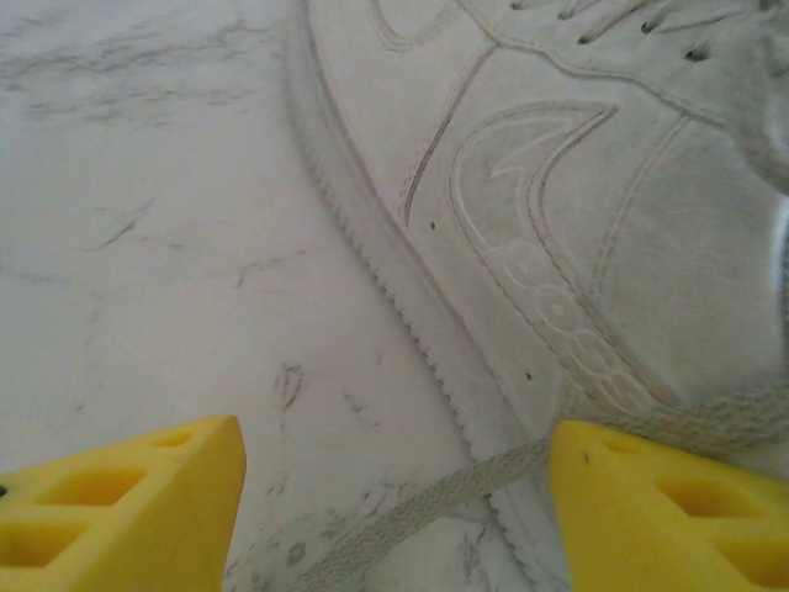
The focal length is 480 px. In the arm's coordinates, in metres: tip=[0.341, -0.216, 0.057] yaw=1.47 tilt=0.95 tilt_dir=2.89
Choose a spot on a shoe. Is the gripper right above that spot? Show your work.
Shoe: pixel (555, 178)
Spot straight below the gripper: (365, 464)
Gap right in the image: about 0.026 m
Gap up in the image: about 0.048 m
Image right, in the arm's axes = (cos(yaw), sin(yaw)) = (cos(1.47), sin(1.47)) = (0.101, 0.995)
Image up, in the arm's axes = (-sin(yaw), cos(yaw)) = (-0.995, 0.101)
Move = gap right * image right + gap up * image up = 0.026 * (0.101, 0.995) + 0.048 * (-0.995, 0.101) = (-0.045, 0.031) m
Goal = tip + move = (0.341, -0.216) + (-0.045, 0.031) = (0.296, -0.185) m
Distance to move = sqrt((-0.045)^2 + 0.031^2) = 0.055 m
Lined up (within 0.02 m)? 0.055 >= 0.02, so no
